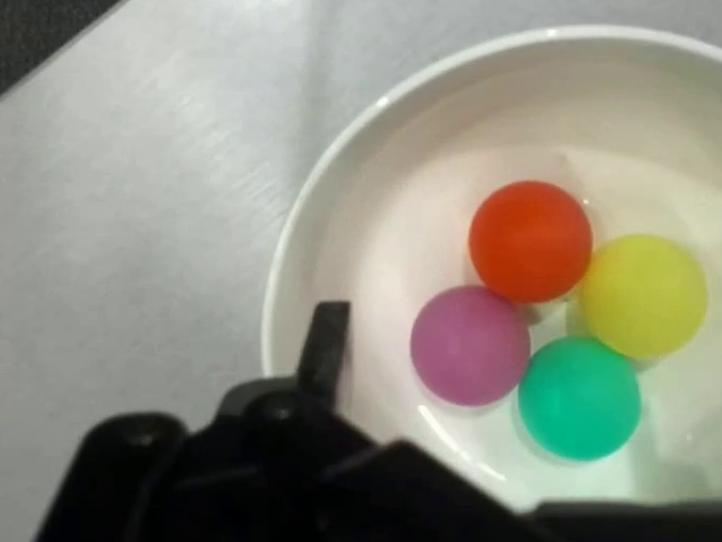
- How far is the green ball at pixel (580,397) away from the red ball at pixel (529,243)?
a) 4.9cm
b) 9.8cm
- a
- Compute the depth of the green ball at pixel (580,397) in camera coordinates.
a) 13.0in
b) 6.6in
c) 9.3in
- c
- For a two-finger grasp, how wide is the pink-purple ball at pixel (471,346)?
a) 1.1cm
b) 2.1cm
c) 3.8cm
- c
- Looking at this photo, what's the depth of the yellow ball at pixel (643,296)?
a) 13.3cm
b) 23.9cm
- b
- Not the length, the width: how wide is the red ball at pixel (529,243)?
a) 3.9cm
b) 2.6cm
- a
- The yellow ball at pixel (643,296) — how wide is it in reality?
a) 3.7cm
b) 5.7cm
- a
